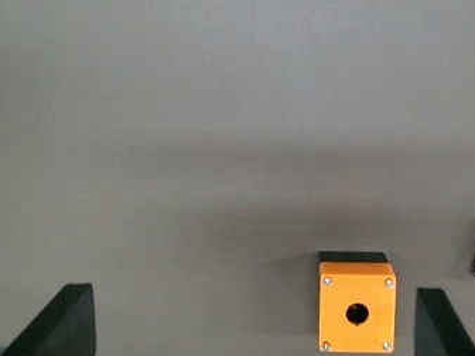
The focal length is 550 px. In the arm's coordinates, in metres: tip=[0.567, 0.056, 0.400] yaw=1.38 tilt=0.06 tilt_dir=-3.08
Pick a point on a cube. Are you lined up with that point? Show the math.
Cube: at (356, 305)
Where the gripper would land: (288, 137)
Error right in the image ≈ 0.066 m
Error up in the image ≈ -0.163 m
Image right, in the arm's axes = (cos(yaw), sin(yaw)) = (cos(1.38), sin(1.38)) = (0.190, 0.982)
Image up, in the arm's axes = (-sin(yaw), cos(yaw)) = (-0.982, 0.190)
Move = error right × image right + error up × image up = 0.066 × (0.190, 0.982) + (-0.163) × (-0.982, 0.190) = (0.173, 0.034) m
Target = tip + move = (0.567, 0.056) + (0.173, 0.034) = (0.740, 0.090) m
Length of the move = √(0.173² + 0.034²) = 0.176 m
Lined up (within 0.02 m)? 0.176 ≥ 0.02, so no
